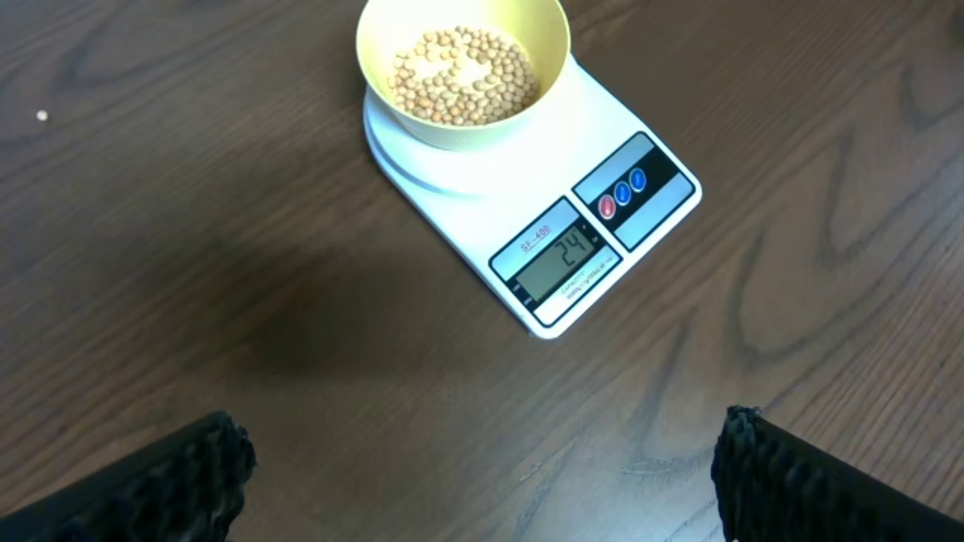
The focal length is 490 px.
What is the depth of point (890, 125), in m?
0.360
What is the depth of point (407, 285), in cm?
31.3
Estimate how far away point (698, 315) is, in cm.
31.2
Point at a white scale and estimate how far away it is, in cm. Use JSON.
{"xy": [553, 205], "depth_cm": 30.9}
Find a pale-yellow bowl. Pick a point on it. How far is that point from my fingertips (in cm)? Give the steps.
Where the fingertips would meet: at (480, 444), depth ≈ 9.5 cm
Pale-yellow bowl: at (539, 30), depth ≈ 29.4 cm
Forward = object depth − fingertip depth = 29.4 − 9.5 = 19.9 cm
Right of the fingertips ≈ 3.4 cm
Down from the fingertips ≈ -17.9 cm
Total distance = √(forward² + right² + down²) = √(19.9² + 3.4² + (-17.9)²) = 27.0 cm
